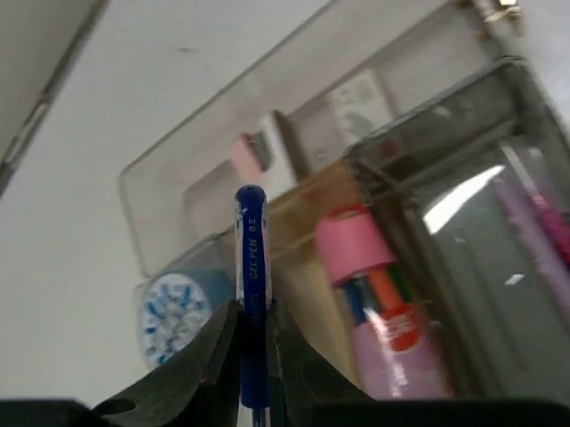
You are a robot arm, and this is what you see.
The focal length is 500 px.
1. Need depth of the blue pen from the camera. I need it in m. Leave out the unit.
0.135
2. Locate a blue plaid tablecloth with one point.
No blue plaid tablecloth visible.
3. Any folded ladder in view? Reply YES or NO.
NO.
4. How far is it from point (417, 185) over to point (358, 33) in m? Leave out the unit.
0.105
